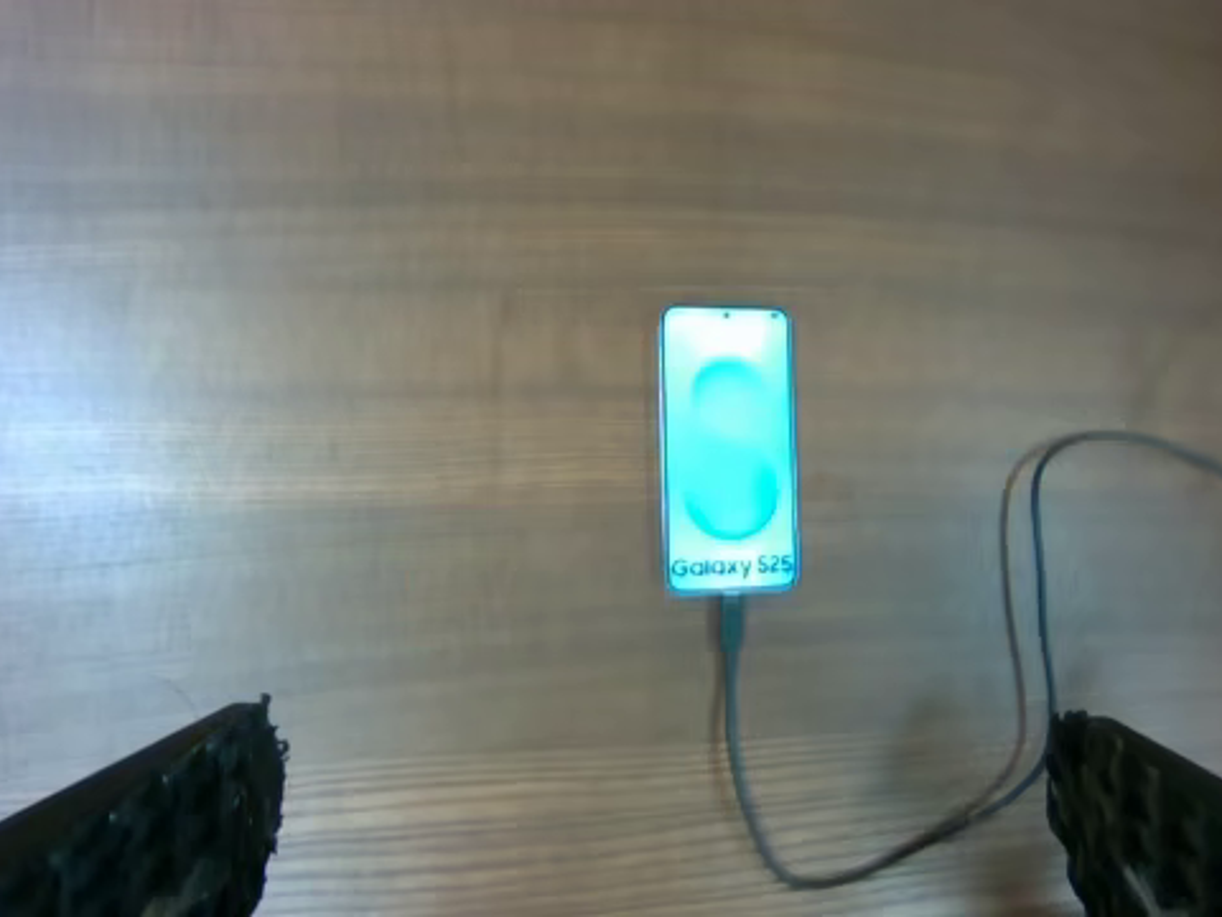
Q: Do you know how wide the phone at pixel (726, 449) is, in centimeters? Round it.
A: 7
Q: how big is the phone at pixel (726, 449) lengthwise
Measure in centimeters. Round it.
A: 15
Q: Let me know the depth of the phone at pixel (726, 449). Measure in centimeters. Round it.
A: 43
